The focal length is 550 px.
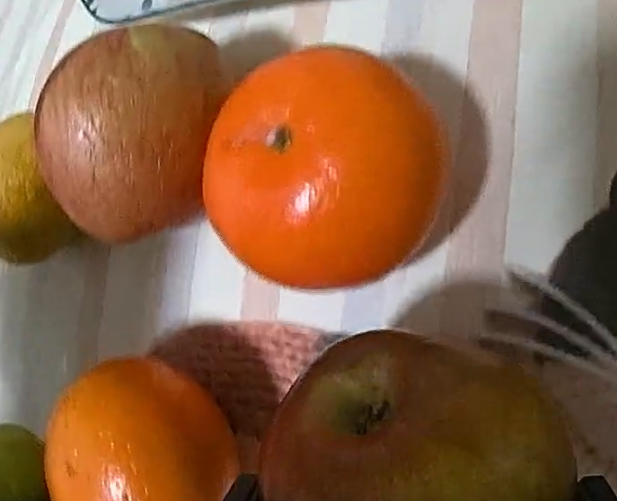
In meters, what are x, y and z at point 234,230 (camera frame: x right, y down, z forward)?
(-0.017, -0.005, 0.131)

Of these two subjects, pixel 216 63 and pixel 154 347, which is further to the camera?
pixel 154 347

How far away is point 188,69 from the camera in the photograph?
0.15 m

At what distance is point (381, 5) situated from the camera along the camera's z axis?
0.570 feet

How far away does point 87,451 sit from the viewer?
13.1cm

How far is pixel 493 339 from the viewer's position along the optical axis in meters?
0.14

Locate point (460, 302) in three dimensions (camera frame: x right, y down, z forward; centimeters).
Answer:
(4.0, 1.3, 14.4)

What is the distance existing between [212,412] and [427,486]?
0.09 m

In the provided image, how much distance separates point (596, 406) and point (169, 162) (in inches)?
5.08

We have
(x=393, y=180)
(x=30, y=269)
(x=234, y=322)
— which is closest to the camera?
(x=393, y=180)

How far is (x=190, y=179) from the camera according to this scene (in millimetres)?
152

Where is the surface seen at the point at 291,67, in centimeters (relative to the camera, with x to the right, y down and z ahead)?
(-0.5, -4.2, 12.3)

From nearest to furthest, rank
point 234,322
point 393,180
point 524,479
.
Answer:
point 524,479 < point 393,180 < point 234,322

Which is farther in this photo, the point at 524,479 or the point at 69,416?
the point at 69,416

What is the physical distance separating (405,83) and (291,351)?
0.08m

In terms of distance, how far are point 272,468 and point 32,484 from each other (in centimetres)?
13.1

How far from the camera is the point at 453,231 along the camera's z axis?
0.15 metres

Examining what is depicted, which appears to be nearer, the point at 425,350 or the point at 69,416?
the point at 425,350

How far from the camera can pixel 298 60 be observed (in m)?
0.12

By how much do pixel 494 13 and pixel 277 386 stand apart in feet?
0.43

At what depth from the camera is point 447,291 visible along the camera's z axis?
14.6 centimetres

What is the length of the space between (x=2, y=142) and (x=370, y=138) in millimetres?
141

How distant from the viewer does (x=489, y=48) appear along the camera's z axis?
6.05 inches
